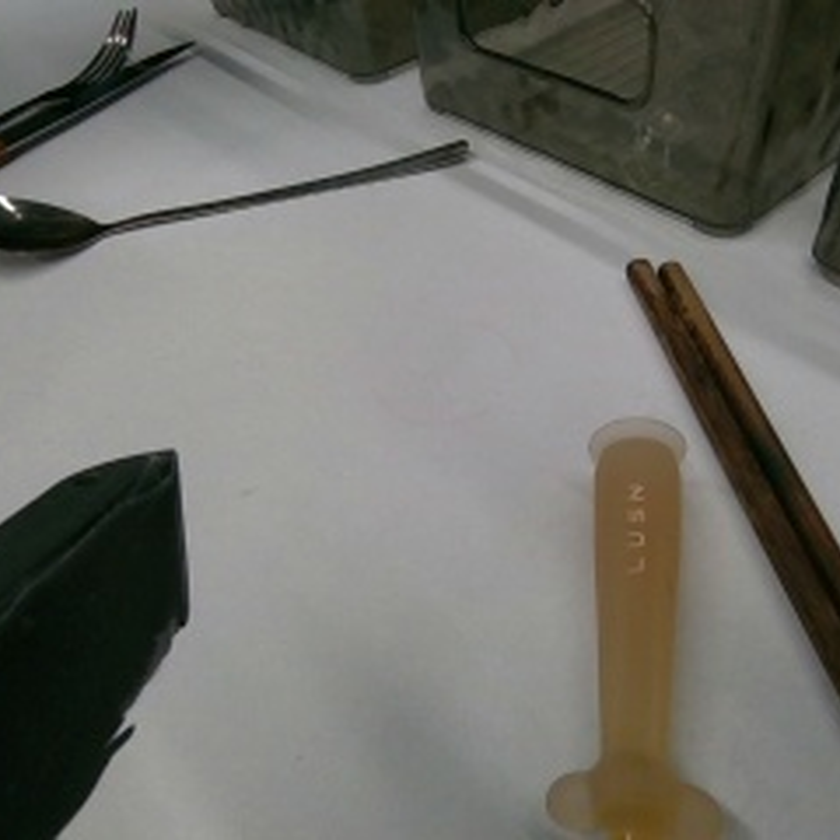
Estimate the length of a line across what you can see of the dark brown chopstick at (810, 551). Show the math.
Real span ~ 1.2 cm
Edge pixels: (779, 569), (831, 540)
Span in the image = sqrt((831 - 779)**2 + (569 - 540)**2) = 60 px
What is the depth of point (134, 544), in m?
0.075
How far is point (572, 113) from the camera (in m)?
0.243
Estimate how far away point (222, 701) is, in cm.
14.8
